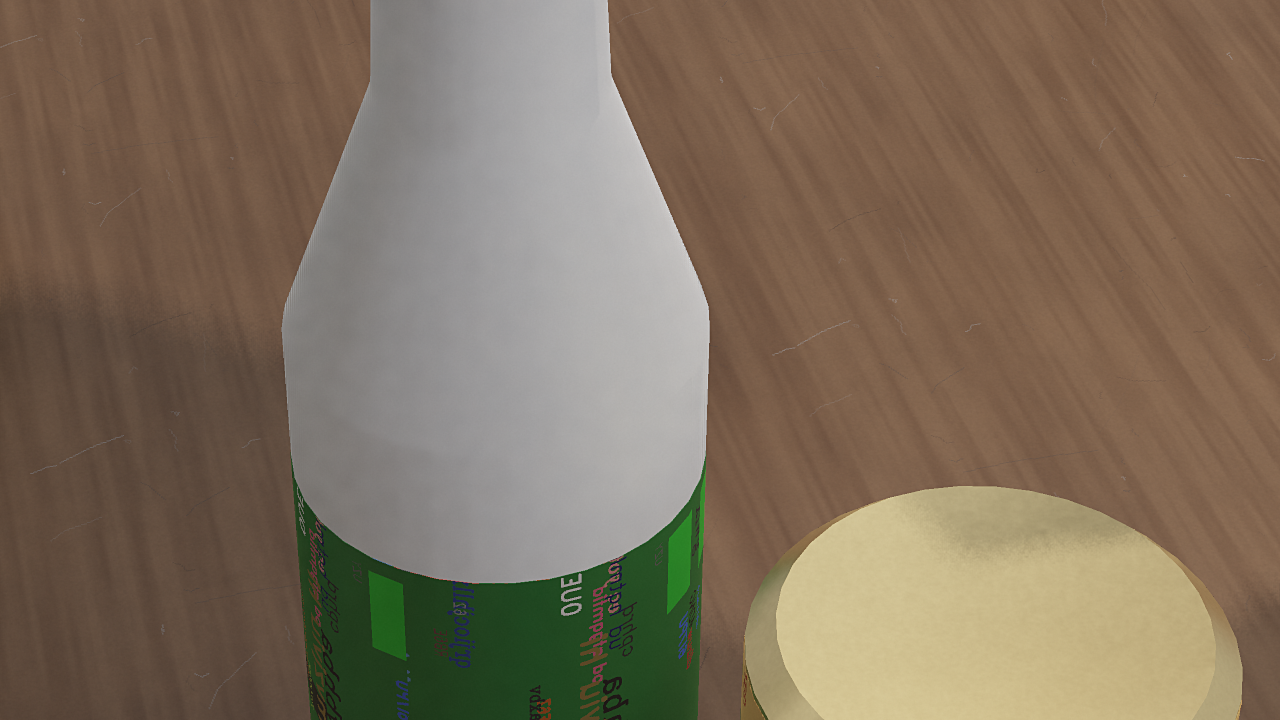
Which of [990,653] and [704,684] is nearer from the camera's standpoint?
[990,653]

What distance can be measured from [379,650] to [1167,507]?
8.87 inches

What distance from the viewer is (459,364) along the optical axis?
1.335 ft

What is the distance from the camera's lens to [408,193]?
1.319ft

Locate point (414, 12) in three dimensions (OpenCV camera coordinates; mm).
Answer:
(-28, -44, 389)

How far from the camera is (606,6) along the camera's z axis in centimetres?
40.0

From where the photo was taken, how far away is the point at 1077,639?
40.8 centimetres

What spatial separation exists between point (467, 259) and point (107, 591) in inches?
8.39

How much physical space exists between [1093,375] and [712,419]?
3.21 inches

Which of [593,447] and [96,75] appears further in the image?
[96,75]

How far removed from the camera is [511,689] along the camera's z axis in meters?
0.438

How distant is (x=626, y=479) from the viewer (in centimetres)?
42.2

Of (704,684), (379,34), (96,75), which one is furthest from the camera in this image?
(96,75)

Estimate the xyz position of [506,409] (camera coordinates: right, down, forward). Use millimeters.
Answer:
(-18, 7, 409)

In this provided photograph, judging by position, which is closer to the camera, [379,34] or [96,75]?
[379,34]

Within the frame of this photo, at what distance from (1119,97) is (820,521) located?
0.170 metres

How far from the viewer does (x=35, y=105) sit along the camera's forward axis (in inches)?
28.39

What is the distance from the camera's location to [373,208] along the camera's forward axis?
0.407 meters

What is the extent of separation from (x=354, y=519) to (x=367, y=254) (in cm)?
4.1

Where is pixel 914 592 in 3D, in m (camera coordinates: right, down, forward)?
(0.037, 0.031, 0.414)

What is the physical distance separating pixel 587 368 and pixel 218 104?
33.1 centimetres

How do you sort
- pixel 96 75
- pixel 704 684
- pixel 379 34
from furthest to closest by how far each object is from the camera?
pixel 96 75 > pixel 704 684 > pixel 379 34

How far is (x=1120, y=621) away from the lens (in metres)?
0.410
